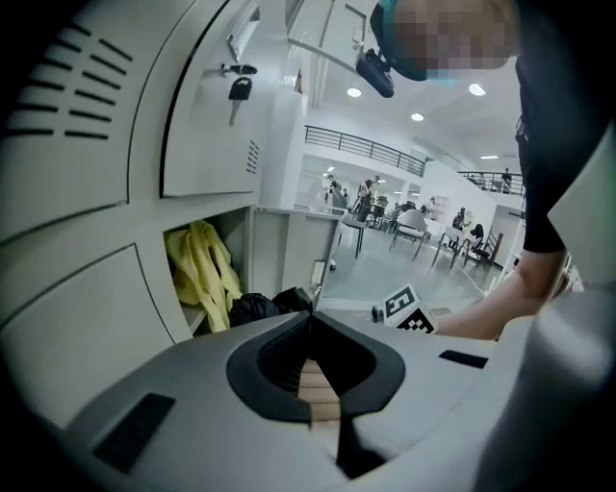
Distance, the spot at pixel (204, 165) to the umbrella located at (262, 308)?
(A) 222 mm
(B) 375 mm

(A)

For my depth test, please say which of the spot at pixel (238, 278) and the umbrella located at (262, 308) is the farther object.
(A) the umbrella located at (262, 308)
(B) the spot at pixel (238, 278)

(B)

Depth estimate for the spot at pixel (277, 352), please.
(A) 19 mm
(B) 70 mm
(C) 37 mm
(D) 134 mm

(B)

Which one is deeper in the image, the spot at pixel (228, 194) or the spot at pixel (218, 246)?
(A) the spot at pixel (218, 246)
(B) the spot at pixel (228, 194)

(A)

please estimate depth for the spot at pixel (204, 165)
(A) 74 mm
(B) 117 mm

(B)

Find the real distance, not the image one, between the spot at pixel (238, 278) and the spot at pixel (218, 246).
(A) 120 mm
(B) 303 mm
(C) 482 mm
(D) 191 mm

(A)

